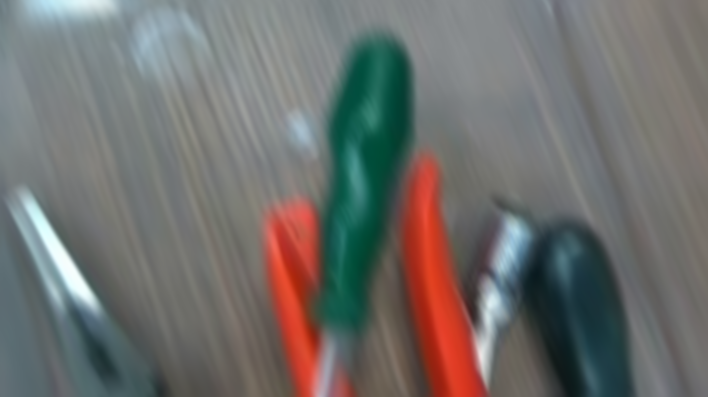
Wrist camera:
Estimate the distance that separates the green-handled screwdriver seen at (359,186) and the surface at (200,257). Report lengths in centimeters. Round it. 5 centimetres
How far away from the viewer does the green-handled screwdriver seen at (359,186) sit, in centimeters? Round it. 18 centimetres
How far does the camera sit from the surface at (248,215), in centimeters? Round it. 21 centimetres
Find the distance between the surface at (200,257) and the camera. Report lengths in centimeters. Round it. 21 centimetres
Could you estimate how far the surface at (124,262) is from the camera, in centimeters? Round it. 21 centimetres
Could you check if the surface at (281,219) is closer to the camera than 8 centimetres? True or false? False
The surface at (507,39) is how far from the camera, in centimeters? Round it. 22 centimetres
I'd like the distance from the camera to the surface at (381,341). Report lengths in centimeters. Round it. 21 centimetres
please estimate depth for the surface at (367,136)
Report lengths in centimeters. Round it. 19 centimetres
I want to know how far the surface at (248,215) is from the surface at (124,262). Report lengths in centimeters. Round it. 3 centimetres
